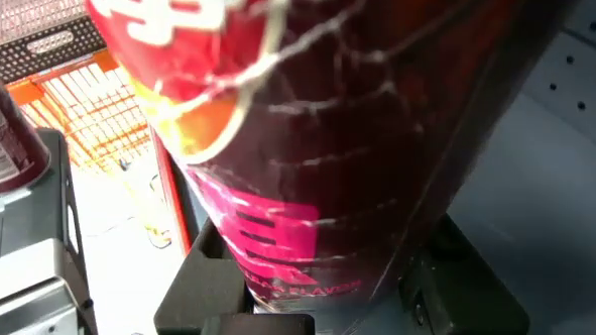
**Question:** Depth-wise, how much farther is the point at (92,77) than the point at (486,191)?
**Answer:** approx. 39.9 centimetres

**Question:** Of the point at (571,88) and the point at (16,226), which one is farther from the camera?
**Answer:** the point at (16,226)

**Question:** Say the depth of the point at (525,247).
**Answer:** approx. 21.3 centimetres

**Question:** How far is the point at (58,249) from where the picture was taken?
**Answer:** approx. 36.1 centimetres

**Question:** I need the actual distance from the point at (582,96) to the point at (92,77), not the on-screen one.
**Answer:** approx. 73.8 centimetres

